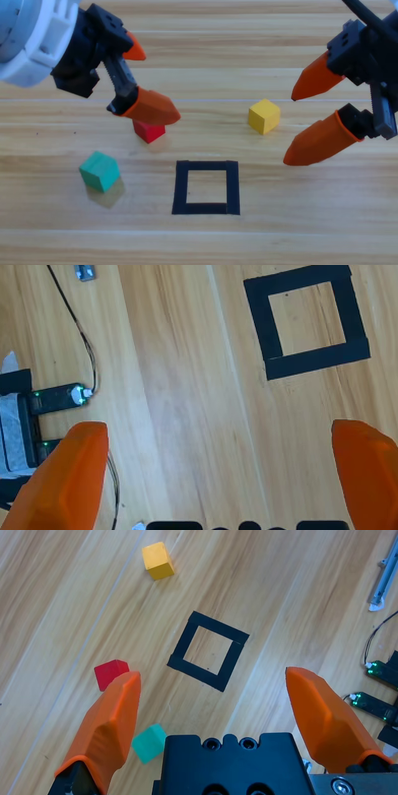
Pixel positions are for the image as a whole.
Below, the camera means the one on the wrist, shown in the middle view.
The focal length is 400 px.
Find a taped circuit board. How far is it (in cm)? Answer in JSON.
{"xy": [11, 428], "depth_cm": 37.6}
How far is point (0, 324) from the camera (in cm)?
40.0
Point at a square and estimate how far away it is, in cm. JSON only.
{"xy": [296, 275], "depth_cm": 38.9}
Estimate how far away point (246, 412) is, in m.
0.388
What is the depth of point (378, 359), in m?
0.384
